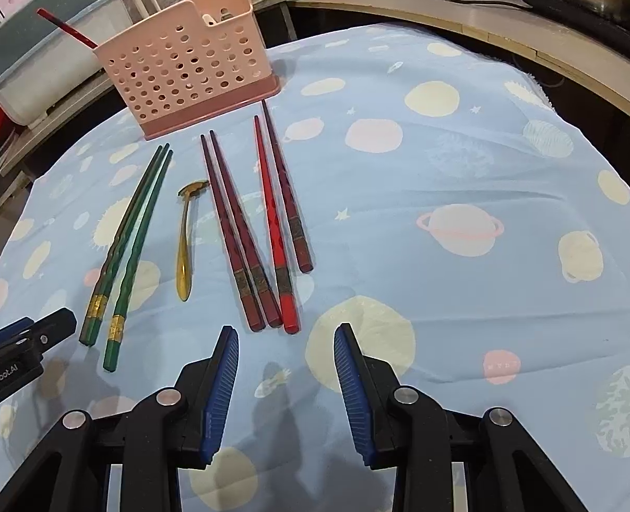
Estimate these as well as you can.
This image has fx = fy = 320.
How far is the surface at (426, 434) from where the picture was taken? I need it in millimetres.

64 millimetres

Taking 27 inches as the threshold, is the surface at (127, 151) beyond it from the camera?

no

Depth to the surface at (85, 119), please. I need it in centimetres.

54 centimetres

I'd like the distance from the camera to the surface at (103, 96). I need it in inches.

21 inches

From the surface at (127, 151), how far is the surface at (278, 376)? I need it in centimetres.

36 centimetres

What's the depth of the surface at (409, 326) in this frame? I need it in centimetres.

15 centimetres

